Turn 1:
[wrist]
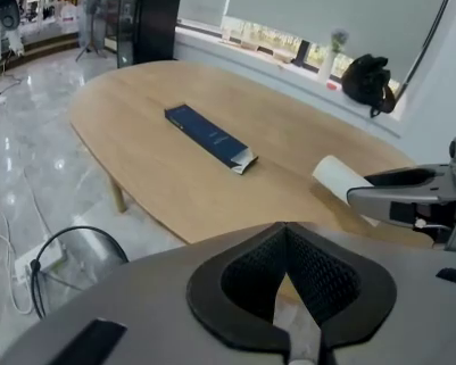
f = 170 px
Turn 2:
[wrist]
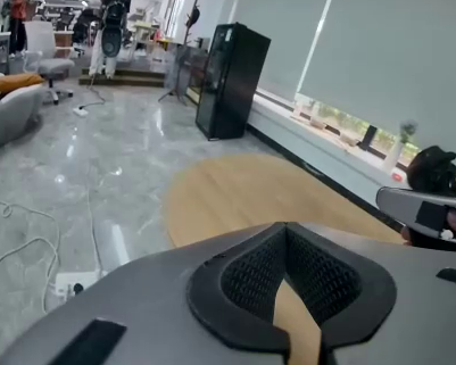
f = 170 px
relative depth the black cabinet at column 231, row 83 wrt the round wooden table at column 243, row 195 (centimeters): 83.6
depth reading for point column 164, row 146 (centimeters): 141.1
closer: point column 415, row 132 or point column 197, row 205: point column 197, row 205
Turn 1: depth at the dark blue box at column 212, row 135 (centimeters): 26.1
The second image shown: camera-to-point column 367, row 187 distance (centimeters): 100.2
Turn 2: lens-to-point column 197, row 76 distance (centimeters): 243.4
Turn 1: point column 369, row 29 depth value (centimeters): 59.4
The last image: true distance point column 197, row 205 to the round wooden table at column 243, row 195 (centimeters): 12.4
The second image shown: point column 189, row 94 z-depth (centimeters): 247.8
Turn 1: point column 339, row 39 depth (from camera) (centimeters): 69.3
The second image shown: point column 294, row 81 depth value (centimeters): 144.8
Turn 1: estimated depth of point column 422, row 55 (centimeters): 45.6
